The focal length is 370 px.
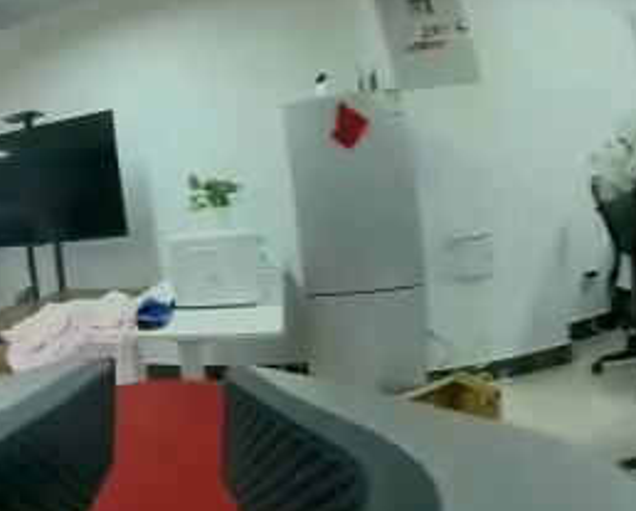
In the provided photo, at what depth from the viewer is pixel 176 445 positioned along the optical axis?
0.58 m

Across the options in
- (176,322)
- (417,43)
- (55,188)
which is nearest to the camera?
(176,322)

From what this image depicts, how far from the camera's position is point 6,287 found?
2.06 m

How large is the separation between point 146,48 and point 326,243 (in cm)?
164.9

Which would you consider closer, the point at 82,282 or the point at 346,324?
the point at 346,324

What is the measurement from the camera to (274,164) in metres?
2.09

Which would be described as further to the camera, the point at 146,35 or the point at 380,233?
the point at 146,35

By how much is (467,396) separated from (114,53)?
2.71 m

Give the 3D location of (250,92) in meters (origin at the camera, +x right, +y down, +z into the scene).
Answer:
(-0.349, -0.935, 2.017)

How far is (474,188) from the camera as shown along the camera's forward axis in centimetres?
198.5

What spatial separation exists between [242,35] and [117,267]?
165.0cm

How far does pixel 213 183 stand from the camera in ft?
4.44

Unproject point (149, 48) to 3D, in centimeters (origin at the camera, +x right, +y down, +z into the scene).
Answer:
(-98.0, -129.5, 191.7)

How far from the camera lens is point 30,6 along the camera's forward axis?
175.1 cm

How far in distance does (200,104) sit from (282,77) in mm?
509

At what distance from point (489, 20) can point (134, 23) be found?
2.14m

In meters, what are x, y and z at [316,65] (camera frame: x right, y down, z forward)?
(0.048, -1.068, 2.022)

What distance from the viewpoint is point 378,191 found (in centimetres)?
160.3

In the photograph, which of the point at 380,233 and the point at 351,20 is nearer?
the point at 380,233

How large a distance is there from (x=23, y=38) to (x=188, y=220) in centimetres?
190.4

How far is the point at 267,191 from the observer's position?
2.11m

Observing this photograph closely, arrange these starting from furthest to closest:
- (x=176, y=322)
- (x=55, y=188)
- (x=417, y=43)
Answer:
(x=417, y=43)
(x=55, y=188)
(x=176, y=322)

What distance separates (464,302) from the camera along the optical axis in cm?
204.8
